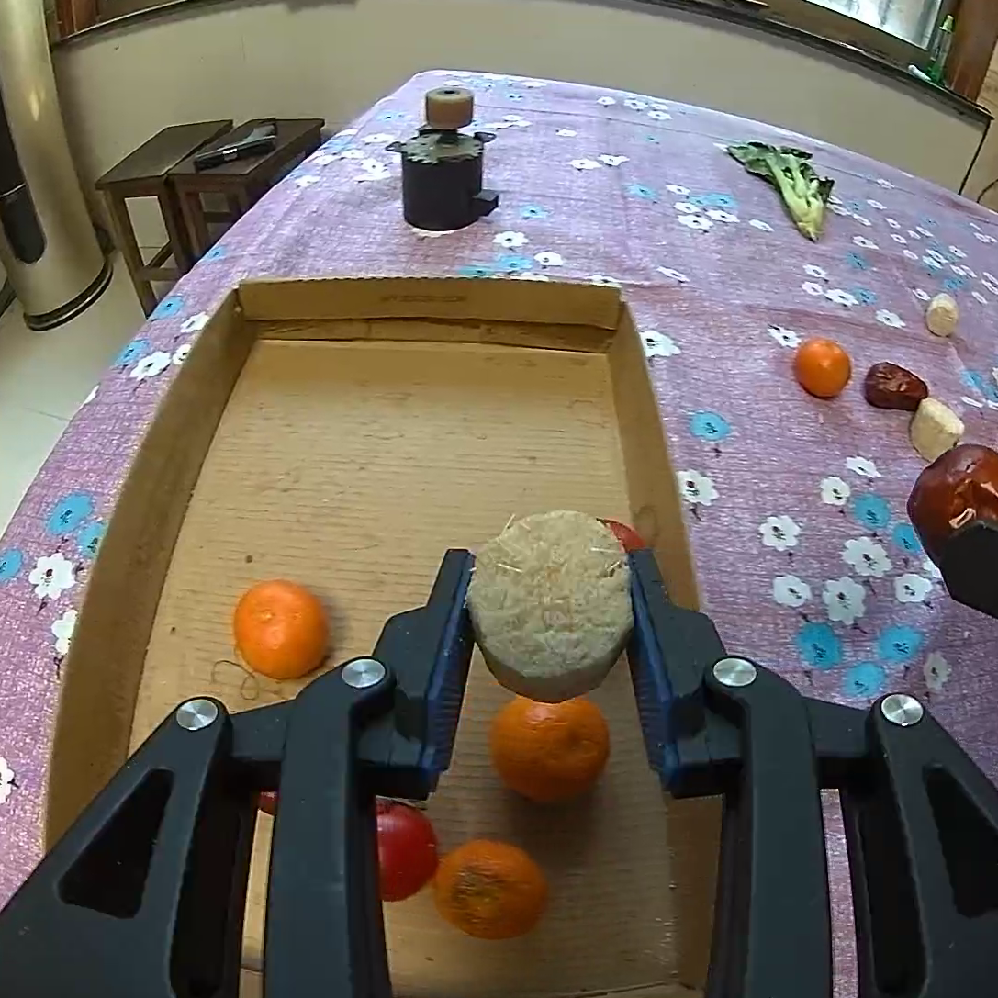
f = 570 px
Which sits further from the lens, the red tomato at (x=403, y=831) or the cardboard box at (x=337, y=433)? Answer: the cardboard box
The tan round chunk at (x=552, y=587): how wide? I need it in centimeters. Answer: 2.9cm
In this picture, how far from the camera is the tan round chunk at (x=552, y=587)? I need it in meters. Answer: 0.098m
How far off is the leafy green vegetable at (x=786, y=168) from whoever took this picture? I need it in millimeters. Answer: 496mm
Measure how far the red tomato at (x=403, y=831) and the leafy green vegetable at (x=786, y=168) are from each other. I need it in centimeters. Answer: 59.5cm
